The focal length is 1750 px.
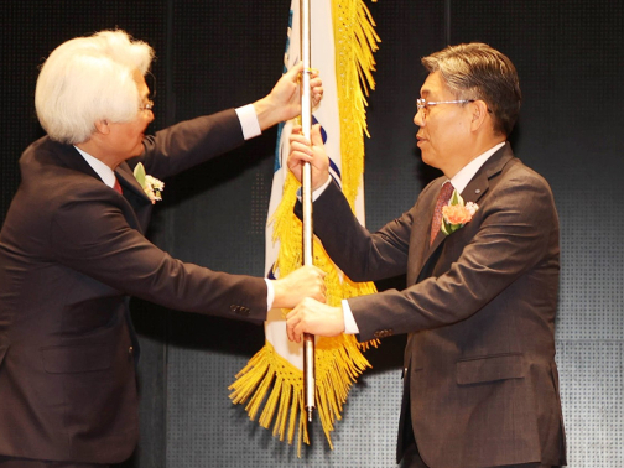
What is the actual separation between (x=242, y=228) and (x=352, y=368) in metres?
1.43

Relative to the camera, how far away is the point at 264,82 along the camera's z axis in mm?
7696

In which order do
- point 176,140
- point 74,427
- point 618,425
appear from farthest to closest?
point 618,425 → point 176,140 → point 74,427

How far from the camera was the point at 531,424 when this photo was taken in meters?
4.61

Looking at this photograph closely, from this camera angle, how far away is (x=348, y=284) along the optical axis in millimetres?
6375

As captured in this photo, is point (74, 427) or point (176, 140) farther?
point (176, 140)

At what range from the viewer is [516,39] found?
761cm

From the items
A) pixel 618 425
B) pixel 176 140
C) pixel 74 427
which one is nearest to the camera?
pixel 74 427

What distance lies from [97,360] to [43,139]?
740mm

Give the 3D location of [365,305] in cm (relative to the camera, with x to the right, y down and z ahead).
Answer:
(15, 20, 490)

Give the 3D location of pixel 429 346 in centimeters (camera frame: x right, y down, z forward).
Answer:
(33, 32, 497)

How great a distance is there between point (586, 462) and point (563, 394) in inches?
12.0

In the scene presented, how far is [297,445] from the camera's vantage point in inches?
278

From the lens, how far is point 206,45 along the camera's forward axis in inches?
304

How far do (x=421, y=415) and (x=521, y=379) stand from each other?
0.35 m

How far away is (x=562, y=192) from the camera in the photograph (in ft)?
25.0

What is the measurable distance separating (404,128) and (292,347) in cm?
149

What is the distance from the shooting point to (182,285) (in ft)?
16.5

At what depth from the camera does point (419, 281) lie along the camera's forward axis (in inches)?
205

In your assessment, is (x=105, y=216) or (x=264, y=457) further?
(x=264, y=457)

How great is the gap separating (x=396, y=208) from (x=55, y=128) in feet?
9.66

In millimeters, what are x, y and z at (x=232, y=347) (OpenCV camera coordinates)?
(-351, 497, 7689)
